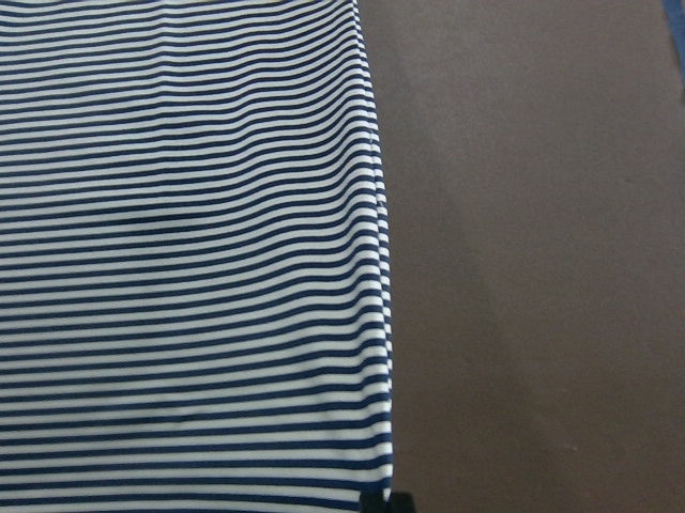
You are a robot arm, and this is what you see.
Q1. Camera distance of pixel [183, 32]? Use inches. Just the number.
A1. 10.8

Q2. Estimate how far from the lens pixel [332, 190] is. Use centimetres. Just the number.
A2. 23.4

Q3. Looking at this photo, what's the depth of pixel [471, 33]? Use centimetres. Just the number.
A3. 27.5

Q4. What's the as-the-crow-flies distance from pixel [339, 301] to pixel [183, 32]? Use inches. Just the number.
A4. 7.1

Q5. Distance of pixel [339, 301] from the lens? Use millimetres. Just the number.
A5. 212

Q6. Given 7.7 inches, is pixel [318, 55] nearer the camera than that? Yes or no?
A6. no

